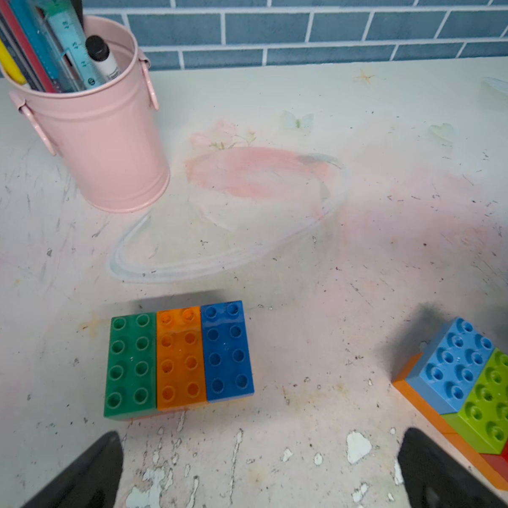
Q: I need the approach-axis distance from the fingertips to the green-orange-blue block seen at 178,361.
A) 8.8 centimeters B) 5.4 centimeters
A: A
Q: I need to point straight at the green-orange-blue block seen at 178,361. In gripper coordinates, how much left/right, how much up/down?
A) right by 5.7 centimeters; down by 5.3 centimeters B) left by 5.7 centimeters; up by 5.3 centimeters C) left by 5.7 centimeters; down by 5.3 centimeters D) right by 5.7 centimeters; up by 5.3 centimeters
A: C
